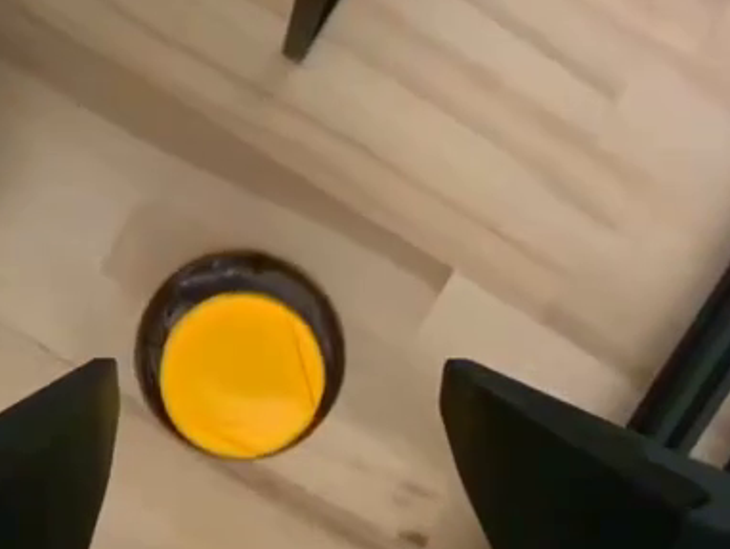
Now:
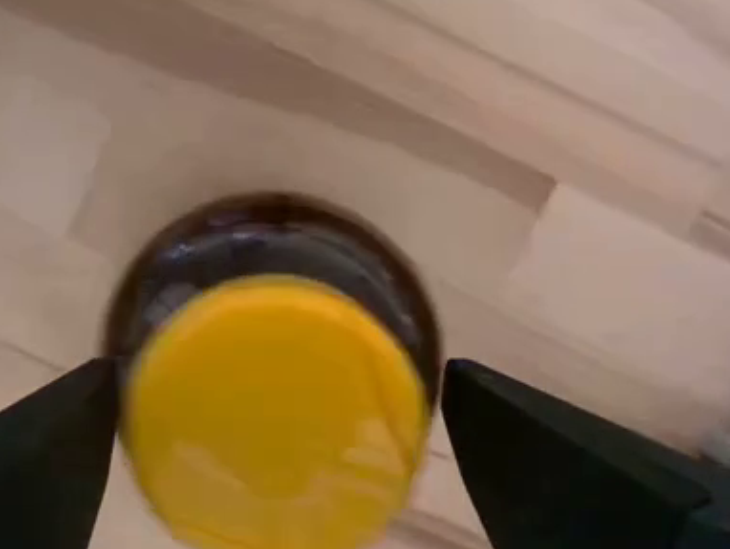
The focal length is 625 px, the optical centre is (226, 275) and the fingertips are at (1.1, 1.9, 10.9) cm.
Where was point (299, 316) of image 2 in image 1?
[263, 316]
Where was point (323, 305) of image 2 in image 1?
[279, 311]
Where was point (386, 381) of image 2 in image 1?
[311, 372]
